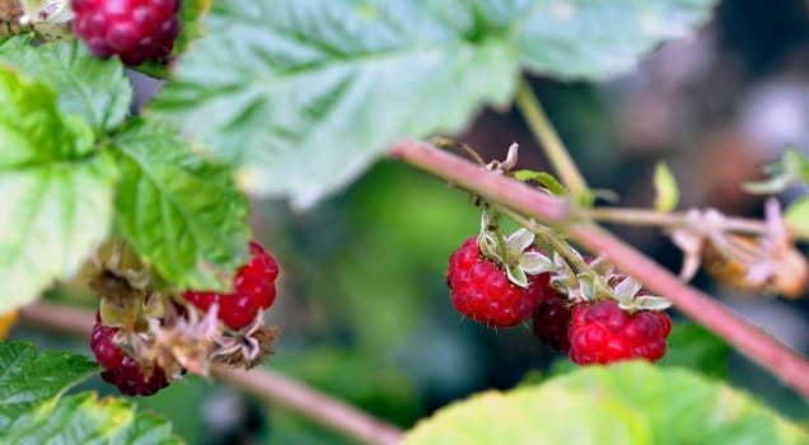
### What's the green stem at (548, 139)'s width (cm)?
0.3 cm.

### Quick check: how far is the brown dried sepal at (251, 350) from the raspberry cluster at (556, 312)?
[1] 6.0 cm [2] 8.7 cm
[1]

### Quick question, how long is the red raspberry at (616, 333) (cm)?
1.7 cm.

